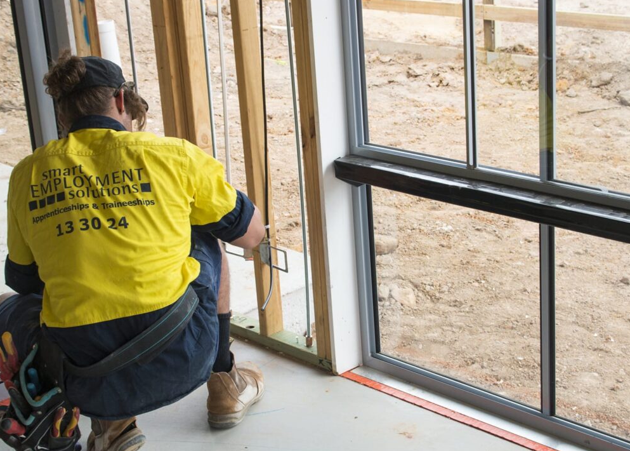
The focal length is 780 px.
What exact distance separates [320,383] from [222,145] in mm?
2069

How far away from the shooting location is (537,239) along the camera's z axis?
2.38 m

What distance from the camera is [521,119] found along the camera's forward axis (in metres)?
2.26

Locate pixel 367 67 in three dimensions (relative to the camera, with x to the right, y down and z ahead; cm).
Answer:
(18, -54, 266)

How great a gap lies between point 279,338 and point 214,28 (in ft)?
6.38

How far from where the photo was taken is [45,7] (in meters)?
3.21

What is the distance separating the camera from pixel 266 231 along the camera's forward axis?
119 inches

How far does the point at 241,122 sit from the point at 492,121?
0.98 metres

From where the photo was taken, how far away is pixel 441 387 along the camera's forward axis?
9.12 feet

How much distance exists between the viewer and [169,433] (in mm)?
2664

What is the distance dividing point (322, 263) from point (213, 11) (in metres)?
2.18

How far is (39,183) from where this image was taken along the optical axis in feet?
6.91

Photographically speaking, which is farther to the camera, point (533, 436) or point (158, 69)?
point (158, 69)

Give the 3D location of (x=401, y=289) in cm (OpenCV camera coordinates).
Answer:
(32, 23, 283)

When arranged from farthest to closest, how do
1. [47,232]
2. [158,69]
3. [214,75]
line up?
[214,75] → [158,69] → [47,232]

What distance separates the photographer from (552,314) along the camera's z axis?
2.37 m

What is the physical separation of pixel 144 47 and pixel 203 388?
2.74 meters

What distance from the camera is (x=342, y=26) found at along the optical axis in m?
2.61

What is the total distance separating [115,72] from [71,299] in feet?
2.19

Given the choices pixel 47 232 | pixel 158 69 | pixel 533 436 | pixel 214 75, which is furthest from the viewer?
pixel 214 75

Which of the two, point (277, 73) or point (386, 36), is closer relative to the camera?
point (386, 36)

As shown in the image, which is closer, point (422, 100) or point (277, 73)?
point (422, 100)

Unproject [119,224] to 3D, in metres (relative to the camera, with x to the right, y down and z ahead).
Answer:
(-0.52, 0.00, 2.07)
